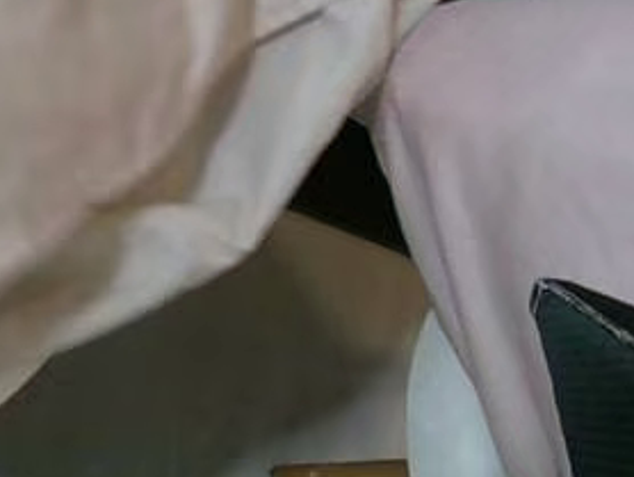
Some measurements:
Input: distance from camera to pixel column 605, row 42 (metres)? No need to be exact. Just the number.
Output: 0.33
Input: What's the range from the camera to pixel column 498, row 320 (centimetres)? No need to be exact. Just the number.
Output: 33
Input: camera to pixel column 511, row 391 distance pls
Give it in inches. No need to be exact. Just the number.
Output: 13
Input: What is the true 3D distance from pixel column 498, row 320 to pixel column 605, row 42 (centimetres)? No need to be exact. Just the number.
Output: 10
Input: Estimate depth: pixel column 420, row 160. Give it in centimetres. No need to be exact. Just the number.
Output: 36
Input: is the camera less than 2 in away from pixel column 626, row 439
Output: no
